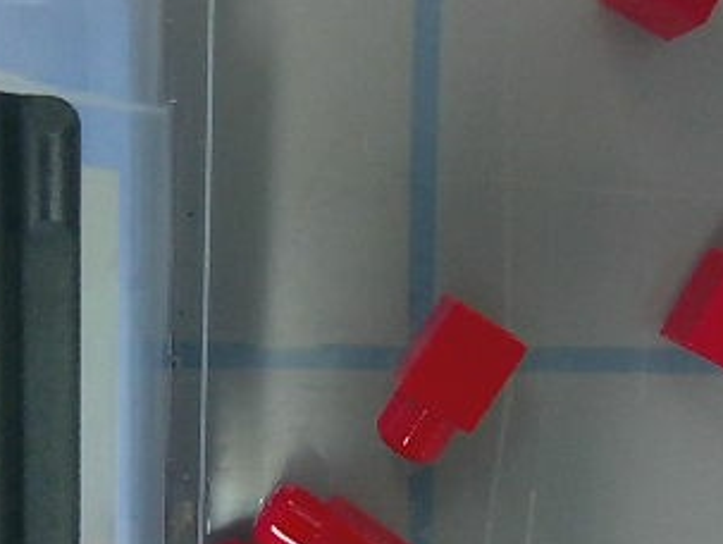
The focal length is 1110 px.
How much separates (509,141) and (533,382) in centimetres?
9.1

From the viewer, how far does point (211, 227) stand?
41.1 centimetres

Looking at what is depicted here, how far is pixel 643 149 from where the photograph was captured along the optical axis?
41.6 centimetres

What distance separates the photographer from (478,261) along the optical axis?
1.368ft

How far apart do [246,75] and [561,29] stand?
4.55 inches

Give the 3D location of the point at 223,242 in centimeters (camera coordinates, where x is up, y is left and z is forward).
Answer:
(1.1, 5.2, 41.2)

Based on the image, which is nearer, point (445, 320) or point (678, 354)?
point (445, 320)

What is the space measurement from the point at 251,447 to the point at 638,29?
210 mm

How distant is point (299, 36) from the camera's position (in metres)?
0.407

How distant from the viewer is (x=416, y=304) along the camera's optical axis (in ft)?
1.368

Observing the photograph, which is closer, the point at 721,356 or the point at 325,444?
the point at 721,356

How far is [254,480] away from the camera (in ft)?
1.377

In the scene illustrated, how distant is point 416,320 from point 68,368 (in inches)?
7.35

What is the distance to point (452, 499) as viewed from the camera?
0.424 m

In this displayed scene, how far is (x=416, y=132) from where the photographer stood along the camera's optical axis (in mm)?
412

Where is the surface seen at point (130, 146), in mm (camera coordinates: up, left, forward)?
(42, 77, 368)

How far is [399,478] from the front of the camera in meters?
0.422

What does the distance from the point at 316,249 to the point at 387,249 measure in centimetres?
2.7

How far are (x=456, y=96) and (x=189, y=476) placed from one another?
174mm

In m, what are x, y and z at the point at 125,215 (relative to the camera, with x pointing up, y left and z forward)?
(0.019, 0.079, 0.369)
